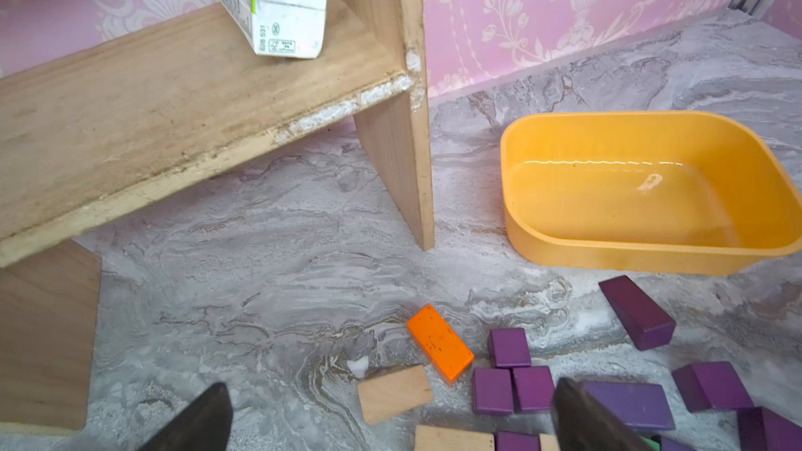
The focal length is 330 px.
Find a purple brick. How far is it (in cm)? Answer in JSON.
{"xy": [647, 322], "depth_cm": 28.4}
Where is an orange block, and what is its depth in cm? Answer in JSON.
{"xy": [436, 339], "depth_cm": 29.2}
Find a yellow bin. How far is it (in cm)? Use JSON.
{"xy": [641, 191], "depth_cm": 37.5}
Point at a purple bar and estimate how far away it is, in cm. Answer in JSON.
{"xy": [709, 383], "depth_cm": 25.0}
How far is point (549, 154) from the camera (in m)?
0.408
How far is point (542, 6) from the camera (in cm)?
48.7
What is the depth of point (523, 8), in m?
0.479
